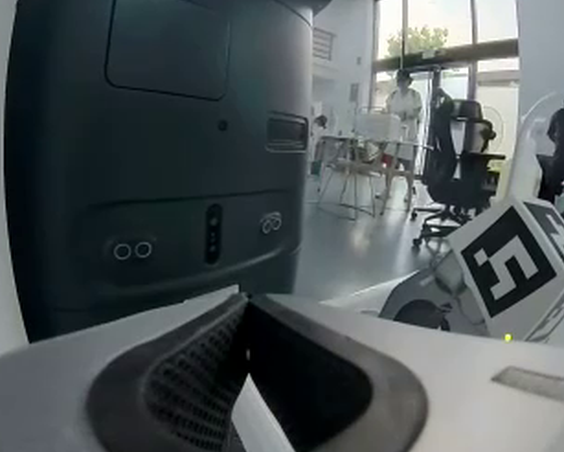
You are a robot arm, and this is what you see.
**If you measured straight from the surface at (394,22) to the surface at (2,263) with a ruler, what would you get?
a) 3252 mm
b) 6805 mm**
b)

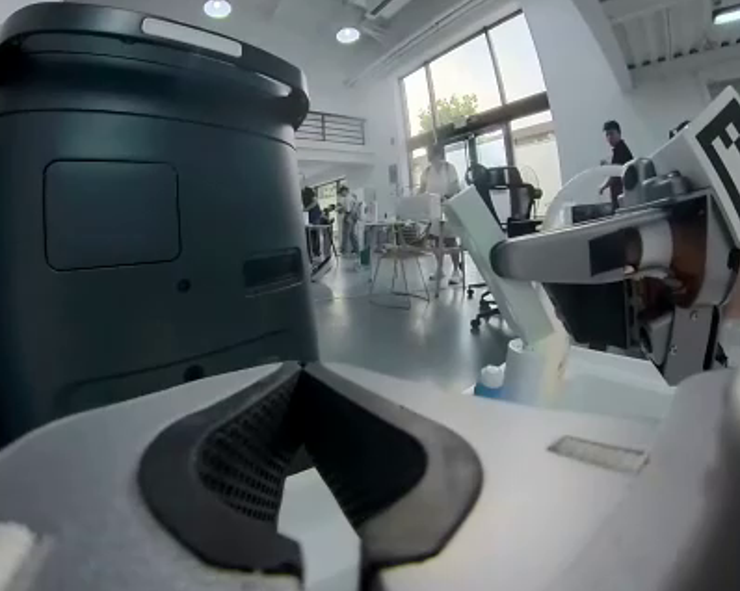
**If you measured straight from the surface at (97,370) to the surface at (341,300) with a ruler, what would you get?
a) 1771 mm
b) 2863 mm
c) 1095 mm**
b)

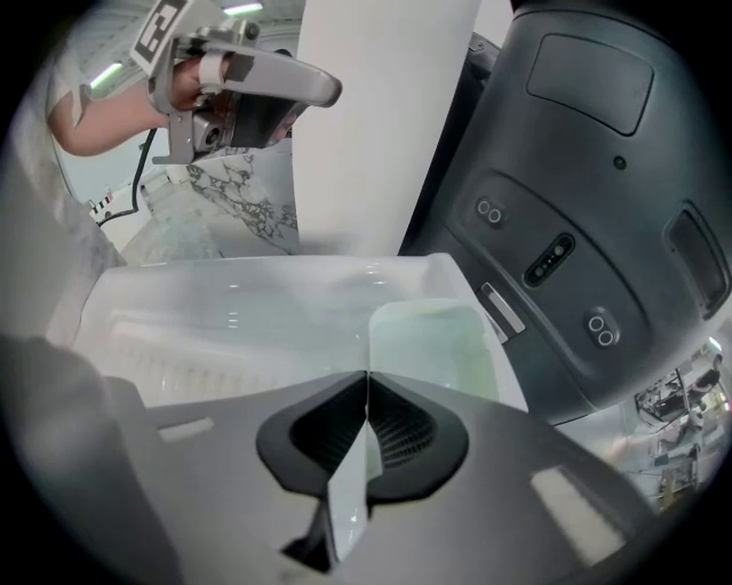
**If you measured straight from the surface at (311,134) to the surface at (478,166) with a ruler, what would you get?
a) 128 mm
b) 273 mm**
b)

